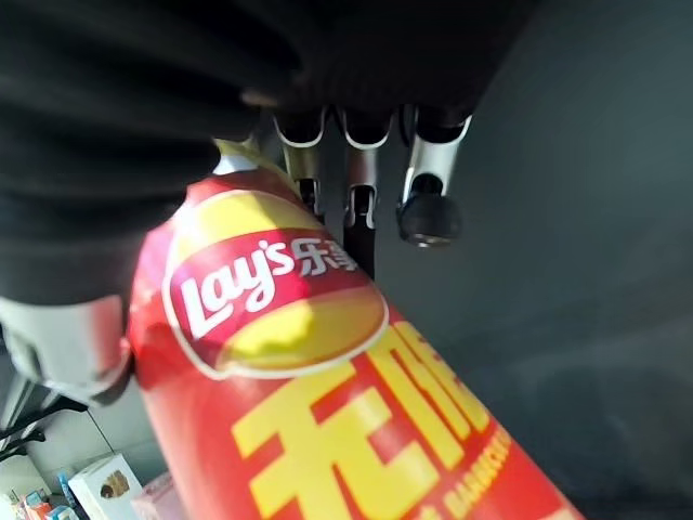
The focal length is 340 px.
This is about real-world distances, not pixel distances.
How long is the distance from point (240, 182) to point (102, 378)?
0.203 feet

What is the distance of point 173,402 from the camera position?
0.08 metres

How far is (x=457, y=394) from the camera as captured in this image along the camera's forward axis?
0.243ft

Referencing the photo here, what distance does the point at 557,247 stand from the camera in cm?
32.0

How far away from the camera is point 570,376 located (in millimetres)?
354

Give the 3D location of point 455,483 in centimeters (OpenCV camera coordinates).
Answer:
(2.2, 3.7, 6.1)

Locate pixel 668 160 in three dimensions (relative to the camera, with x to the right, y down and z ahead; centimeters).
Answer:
(25.9, -8.8, 25.9)

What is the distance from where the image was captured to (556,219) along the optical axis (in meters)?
0.31

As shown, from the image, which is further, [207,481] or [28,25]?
[207,481]

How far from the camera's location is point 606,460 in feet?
1.15

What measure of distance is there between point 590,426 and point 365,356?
0.41 metres

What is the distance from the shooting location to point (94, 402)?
0.278 feet

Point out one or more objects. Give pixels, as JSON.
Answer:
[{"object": "can", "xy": [326, 391]}]

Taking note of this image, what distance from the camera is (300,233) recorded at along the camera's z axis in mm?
92

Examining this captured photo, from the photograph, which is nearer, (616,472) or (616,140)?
(616,140)

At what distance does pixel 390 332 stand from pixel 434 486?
0.03 meters

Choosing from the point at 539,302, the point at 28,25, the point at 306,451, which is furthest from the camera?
the point at 539,302
